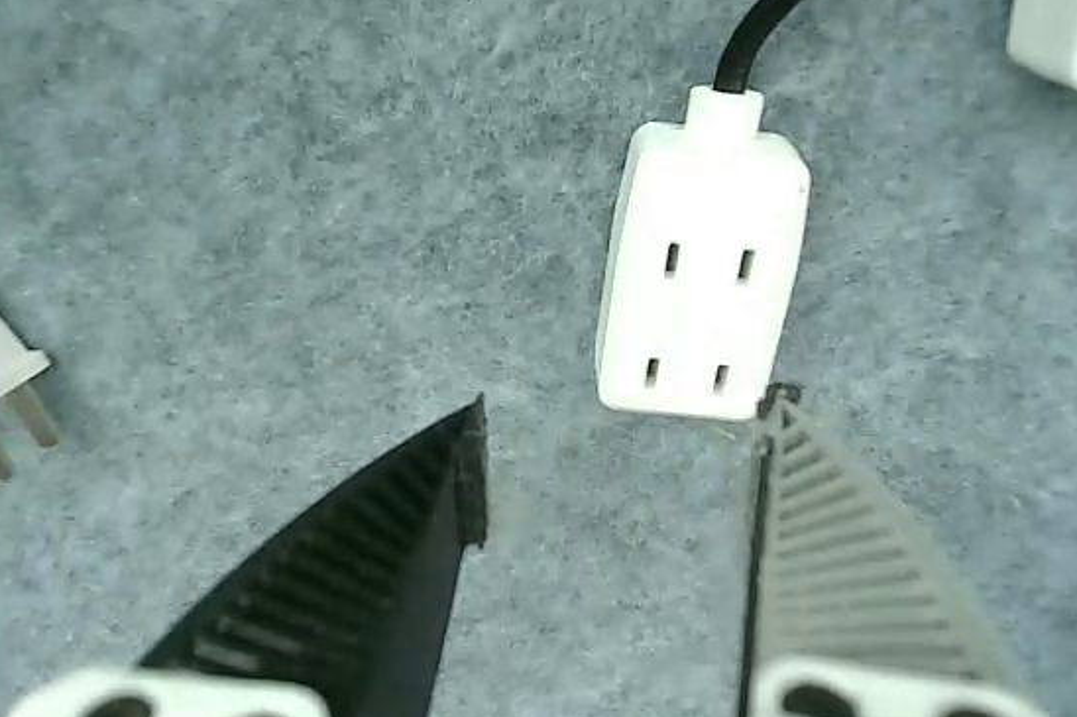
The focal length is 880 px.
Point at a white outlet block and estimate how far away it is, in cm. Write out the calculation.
Position in the image: (704, 274)
Edge pixels: (681, 414), (727, 96)
Size in the image = √((727 − 681)² + (414 − 96)²) = 321 px
Physical size ≈ 5.5 cm
Depth = focal length × physical size ÷ size in the image = 880 × 5.5 ÷ 321 = 15.1 cm
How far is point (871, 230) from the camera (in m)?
0.159
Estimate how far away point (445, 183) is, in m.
0.158
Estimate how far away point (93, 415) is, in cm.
18.9
